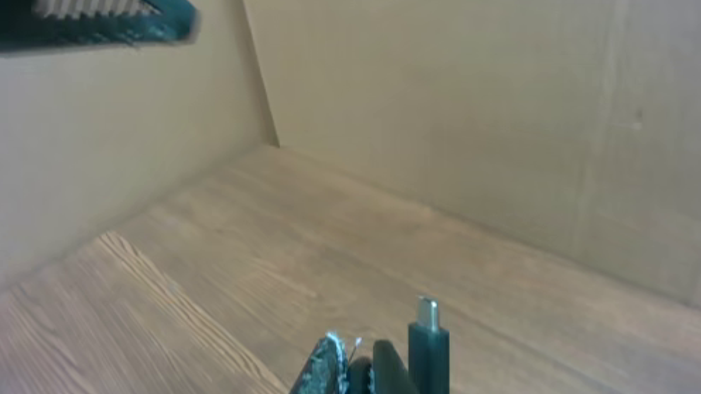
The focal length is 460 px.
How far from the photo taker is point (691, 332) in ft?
1.686

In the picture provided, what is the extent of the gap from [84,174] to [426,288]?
657 millimetres

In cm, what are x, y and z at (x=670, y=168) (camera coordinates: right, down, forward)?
(35.0, -3.1, 48.4)

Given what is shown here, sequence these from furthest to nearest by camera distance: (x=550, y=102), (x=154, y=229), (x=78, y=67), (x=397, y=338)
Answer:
1. (x=154, y=229)
2. (x=78, y=67)
3. (x=397, y=338)
4. (x=550, y=102)

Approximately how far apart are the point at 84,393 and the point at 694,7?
0.808 metres

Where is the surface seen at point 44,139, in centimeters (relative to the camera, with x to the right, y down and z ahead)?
(-52.1, -9.9, 79.4)

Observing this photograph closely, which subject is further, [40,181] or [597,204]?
[40,181]

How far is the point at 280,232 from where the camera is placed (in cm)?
80.8

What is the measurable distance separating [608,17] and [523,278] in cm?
34.4

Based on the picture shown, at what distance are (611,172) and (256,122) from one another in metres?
0.786

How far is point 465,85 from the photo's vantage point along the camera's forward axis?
621mm

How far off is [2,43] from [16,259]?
0.812 m

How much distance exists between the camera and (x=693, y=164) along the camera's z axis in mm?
466

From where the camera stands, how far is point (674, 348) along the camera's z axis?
50.3 cm

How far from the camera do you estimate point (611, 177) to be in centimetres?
53.7

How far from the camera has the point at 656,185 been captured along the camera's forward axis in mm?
504

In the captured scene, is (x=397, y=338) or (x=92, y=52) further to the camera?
(x=92, y=52)

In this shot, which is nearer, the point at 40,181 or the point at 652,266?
the point at 652,266

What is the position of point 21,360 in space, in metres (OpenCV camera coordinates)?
(-0.470, 0.235, 0.669)

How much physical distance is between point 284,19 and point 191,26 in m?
0.675

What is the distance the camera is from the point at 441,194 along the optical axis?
30.08 inches

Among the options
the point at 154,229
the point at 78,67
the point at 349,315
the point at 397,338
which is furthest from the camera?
the point at 154,229

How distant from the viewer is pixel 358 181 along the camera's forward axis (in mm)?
900
